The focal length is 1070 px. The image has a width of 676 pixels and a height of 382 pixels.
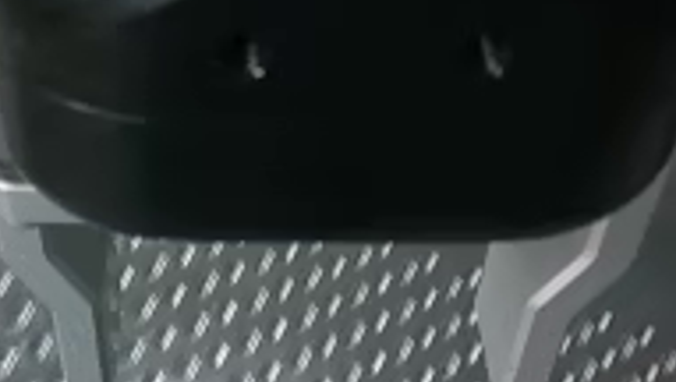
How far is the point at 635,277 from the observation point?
19.47 inches

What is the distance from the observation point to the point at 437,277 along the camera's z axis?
44.5 cm

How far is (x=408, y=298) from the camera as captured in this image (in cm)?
43.0

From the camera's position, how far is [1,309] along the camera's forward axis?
35.2cm

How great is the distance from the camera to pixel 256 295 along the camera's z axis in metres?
0.402

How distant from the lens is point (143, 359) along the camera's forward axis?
0.361m

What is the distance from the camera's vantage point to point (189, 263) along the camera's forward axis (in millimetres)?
399
